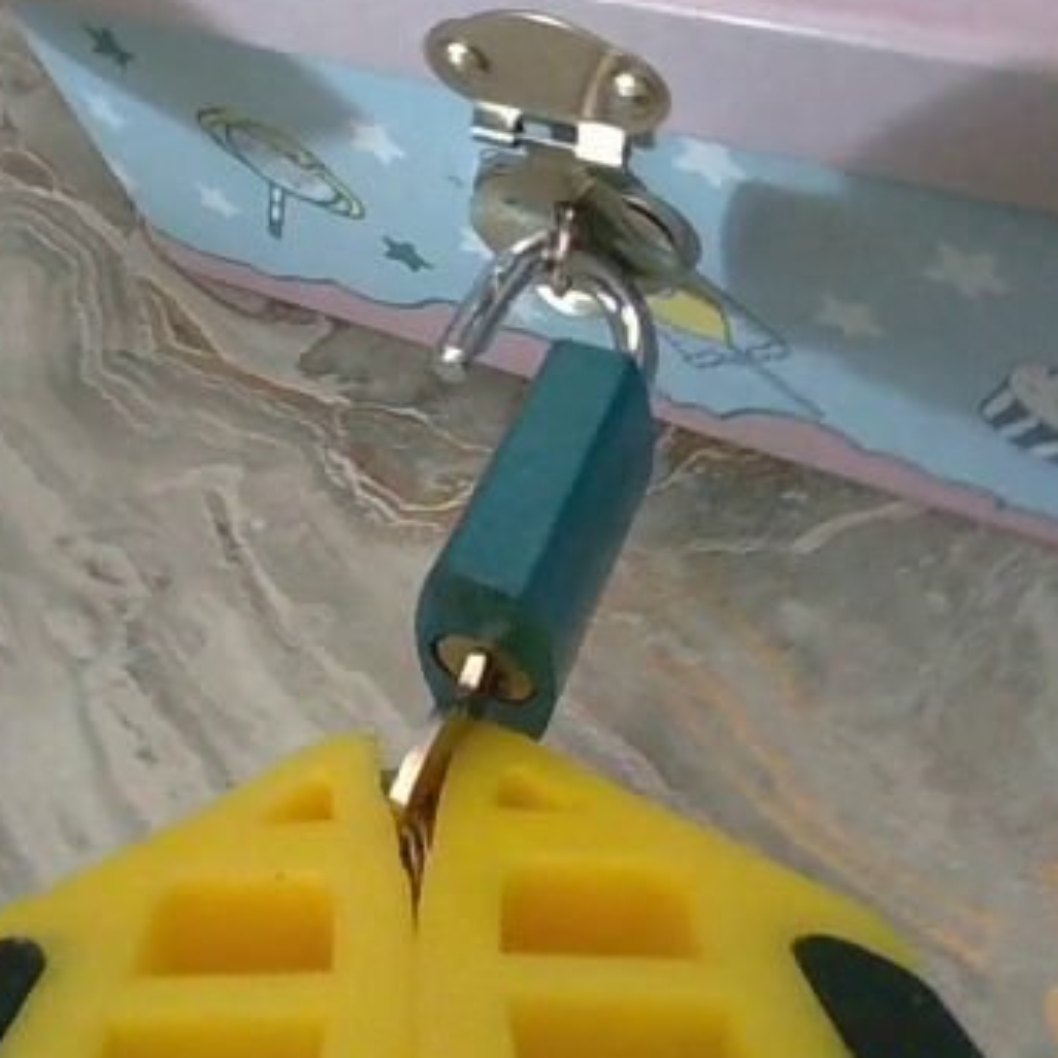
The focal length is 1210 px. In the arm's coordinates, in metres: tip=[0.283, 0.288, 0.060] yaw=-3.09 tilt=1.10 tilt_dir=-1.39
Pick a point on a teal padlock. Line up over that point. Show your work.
Teal padlock: at (511, 589)
Going straight down, the gripper lands at: (522, 924)
Error right in the picture ≈ 0.012 m
Error up in the picture ≈ 0.009 m
Picture right, in the arm's axes = (cos(yaw), sin(yaw)) = (cos(-3.09), sin(-3.09)) = (-0.999, -0.052)
Picture up, in the arm's axes = (-sin(yaw), cos(yaw)) = (0.052, -0.999)
Move = error right × picture right + error up × picture up = 0.012 × (-0.999, -0.052) + 0.009 × (0.052, -0.999) = (-0.012, -0.010) m
Goal = tip + move = (0.283, 0.288) + (-0.012, -0.010) = (0.271, 0.278) m
Distance to move = √((-0.012)² + (-0.010)²) = 0.016 m
Lined up before moving (within 0.02 m)? 0.016 < 0.02, so yes
